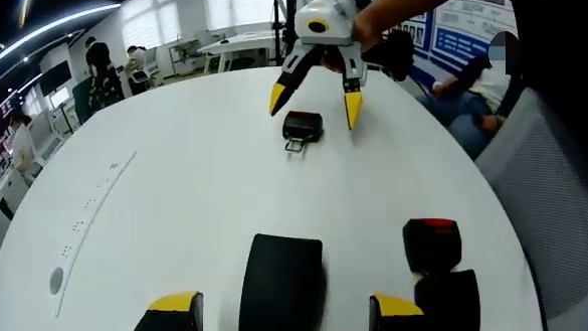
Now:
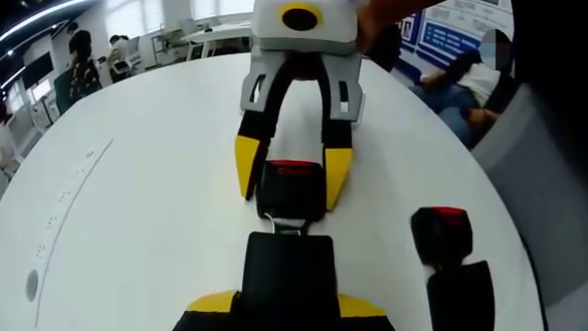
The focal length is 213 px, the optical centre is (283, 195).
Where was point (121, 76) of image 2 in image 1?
[140, 86]
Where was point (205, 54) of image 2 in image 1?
[222, 65]
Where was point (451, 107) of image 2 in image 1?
[464, 114]
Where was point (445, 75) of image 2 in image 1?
[457, 82]
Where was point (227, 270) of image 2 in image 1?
[236, 269]
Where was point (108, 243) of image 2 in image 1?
[132, 245]
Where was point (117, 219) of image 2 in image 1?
[141, 225]
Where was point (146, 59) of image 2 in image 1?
[164, 69]
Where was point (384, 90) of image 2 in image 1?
[392, 102]
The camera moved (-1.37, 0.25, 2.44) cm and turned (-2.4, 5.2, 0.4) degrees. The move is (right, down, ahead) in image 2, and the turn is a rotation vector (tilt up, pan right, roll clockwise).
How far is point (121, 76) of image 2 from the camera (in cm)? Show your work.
Match in image 1: (140, 86)
Lens distortion: too large to triangulate
Depth by eye: about 227.3 cm
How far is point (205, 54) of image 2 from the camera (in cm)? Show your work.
Match in image 1: (222, 65)
Lens distortion: too large to triangulate
Depth by eye: about 157.4 cm
